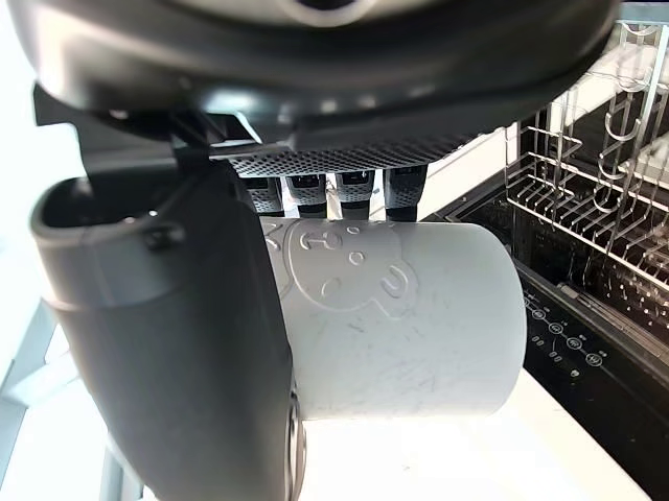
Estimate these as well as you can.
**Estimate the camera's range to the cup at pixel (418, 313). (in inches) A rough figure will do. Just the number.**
3

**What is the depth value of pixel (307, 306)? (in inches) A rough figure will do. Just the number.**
3

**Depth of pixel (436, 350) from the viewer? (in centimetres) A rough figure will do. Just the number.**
8

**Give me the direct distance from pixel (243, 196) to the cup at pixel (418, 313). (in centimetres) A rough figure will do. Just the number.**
6

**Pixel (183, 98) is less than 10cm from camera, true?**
Yes.

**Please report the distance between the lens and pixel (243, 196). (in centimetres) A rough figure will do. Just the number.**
6

